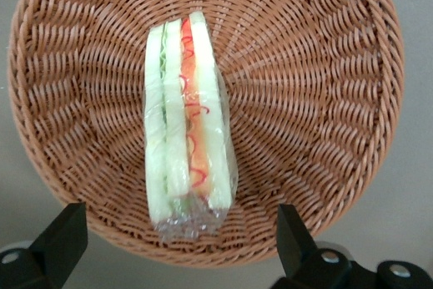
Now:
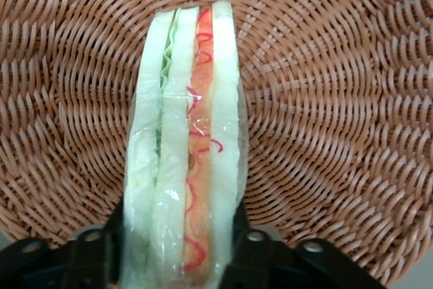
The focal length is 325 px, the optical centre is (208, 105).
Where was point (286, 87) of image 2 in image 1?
[255, 66]
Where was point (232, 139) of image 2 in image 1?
[214, 103]
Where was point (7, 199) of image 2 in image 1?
[65, 183]
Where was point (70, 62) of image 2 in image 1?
[93, 76]
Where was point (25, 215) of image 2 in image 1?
[79, 193]
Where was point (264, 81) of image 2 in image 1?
[238, 65]
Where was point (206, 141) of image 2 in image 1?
[197, 108]
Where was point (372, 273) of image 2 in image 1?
[340, 195]
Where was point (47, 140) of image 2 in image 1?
[85, 138]
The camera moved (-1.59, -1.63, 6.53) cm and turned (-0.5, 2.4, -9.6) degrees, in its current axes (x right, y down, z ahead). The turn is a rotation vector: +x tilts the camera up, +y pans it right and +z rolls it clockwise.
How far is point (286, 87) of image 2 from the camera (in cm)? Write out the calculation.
In image 1: (255, 66)
Lens distortion: small
Without the rotation = (255, 66) rotated by (0.5, -2.4, 9.6) degrees = (247, 71)
Disparity in x = 247 - 286 = -39 px
Pixels from centre = 247 - 208 = 39 px
Depth = (focal length * move right - pixels from centre * move ahead) / disparity = (325 * (-1.59) - 39 * 6.53) / (-39) = (-516.75 - 254.67) / (-39) = -771.42 / (-39) = 19.8 cm
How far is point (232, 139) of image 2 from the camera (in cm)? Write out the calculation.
In image 1: (214, 103)
Lens distortion: small
Without the rotation = (214, 103) rotated by (0.5, -2.4, 9.6) degrees = (201, 100)
Disparity in y = 100 - 139 = -39 px
Pixels from centre = 100 - 105 = -5 px
Depth = (focal length * move down - pixels from centre * move ahead) / disparity = (325 * (-1.63) - (-5) * 6.53) / (-39) = (-529.75 - (-32.65)) / (-39) = -497.1 / (-39) = 12.7 cm
